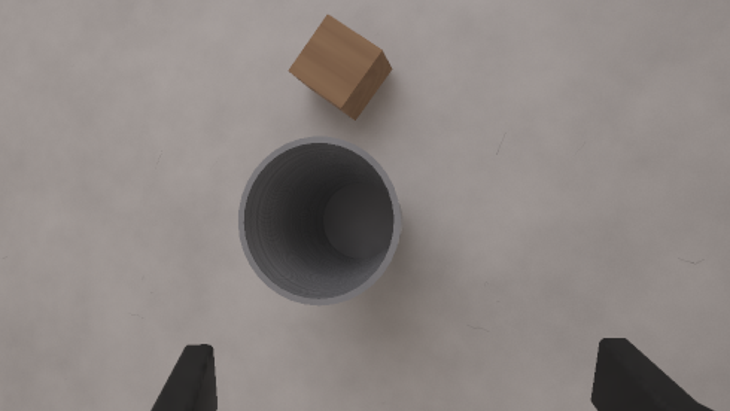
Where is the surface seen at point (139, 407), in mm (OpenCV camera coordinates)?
(-159, 142, 375)

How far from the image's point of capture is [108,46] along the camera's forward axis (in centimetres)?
38.9

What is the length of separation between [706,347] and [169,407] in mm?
299

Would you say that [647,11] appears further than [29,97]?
No

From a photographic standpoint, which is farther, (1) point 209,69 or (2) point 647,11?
(1) point 209,69

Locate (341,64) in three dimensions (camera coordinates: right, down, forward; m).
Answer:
(-0.014, -0.082, 0.312)

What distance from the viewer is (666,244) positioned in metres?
0.317

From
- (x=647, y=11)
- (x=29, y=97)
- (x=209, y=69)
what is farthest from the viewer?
(x=29, y=97)

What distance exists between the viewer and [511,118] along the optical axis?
334mm

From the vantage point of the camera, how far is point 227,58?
1.215 ft

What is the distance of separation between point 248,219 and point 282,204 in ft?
0.118

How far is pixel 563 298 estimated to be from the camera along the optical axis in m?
0.326

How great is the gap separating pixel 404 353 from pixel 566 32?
0.218 m

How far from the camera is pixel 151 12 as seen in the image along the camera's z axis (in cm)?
38.3

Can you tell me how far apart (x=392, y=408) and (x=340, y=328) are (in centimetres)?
5.8

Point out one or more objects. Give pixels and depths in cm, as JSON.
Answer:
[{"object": "cube", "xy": [341, 67], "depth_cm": 31.2}, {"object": "cup", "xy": [319, 221], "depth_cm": 34.3}]

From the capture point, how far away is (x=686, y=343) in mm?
314

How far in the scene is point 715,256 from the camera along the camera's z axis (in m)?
0.312
